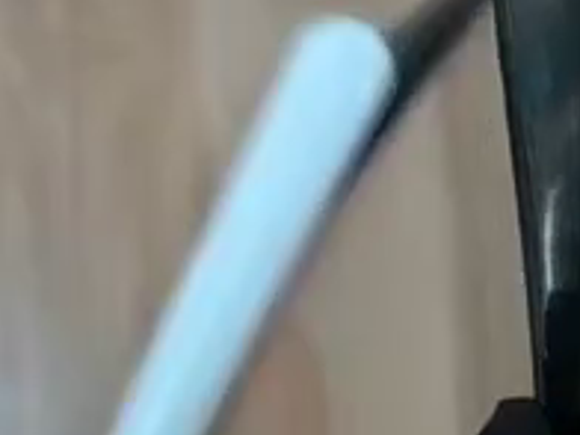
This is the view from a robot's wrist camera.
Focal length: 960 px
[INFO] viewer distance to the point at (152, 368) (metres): 0.16
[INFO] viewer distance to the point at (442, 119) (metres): 0.18
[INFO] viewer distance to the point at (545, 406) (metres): 0.10
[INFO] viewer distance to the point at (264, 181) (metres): 0.17
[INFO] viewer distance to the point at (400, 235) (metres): 0.17
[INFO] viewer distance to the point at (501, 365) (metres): 0.17
